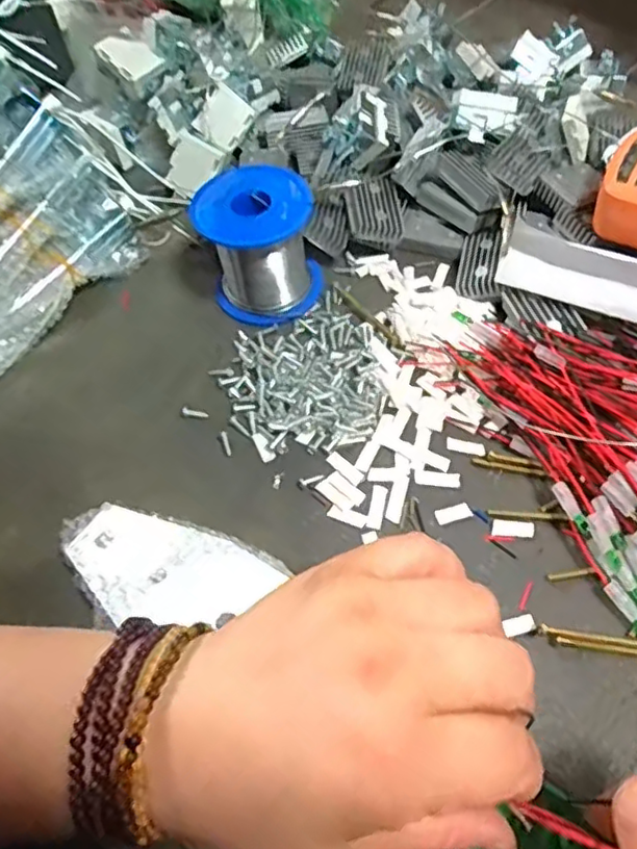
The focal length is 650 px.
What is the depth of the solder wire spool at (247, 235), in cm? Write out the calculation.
Edges: (255, 165), (255, 326)
True size ≈ 9.2 cm
Size in the image = 326 − 165 = 161 px
Distance from the camera = focal length × true size ÷ size in the image = 650 × 9.2 ÷ 161 = 37.1 cm
